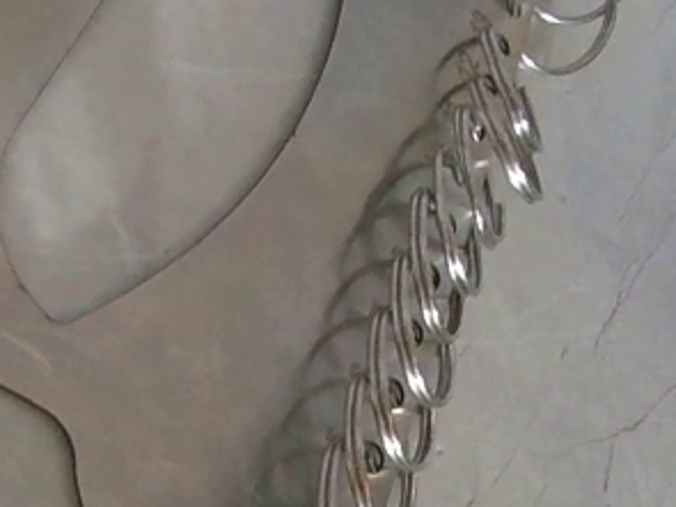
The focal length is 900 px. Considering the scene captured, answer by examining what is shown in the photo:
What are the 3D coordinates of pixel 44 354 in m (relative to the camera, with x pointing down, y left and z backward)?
(0.011, 0.033, -0.097)

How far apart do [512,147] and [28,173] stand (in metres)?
0.090

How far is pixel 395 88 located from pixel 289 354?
0.051 metres

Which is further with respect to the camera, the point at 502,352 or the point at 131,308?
the point at 502,352

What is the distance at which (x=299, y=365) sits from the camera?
0.121 metres

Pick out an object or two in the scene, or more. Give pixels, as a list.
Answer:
- keyring plate [136, 427]

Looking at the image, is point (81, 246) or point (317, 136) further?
point (317, 136)

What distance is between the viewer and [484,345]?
5.79 inches

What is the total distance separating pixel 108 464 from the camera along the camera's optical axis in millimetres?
99

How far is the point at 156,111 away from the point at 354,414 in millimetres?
49

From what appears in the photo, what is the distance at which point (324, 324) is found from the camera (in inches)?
4.96

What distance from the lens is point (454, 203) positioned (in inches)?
5.95

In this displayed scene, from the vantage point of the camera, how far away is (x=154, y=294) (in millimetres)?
110

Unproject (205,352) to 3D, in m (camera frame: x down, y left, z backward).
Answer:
(0.012, 0.017, -0.112)

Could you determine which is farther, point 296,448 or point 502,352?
point 502,352

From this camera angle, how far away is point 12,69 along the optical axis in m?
0.106

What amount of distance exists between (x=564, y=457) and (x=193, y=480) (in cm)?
7.1

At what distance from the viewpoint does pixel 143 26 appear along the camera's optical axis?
121mm
